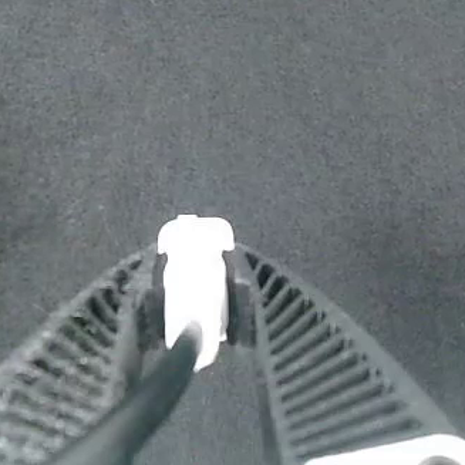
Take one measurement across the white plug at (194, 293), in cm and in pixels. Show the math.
Actual span: about 1.1 cm
Opposite edges: (165, 293), (226, 293)
Span in the image = 226 - 165 = 61 px
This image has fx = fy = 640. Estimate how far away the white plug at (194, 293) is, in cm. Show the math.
Distance from the camera = focal length * actual span / span in the image = 640 * 1.1 / 61 = 11.5 cm
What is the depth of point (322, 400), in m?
0.09
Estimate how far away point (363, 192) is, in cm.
22.3
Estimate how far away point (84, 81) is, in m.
0.23
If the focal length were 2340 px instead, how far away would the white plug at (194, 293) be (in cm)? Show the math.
Distance from the camera = focal length * actual span / span in the image = 2340 * 1.1 / 61 = 42.2 cm
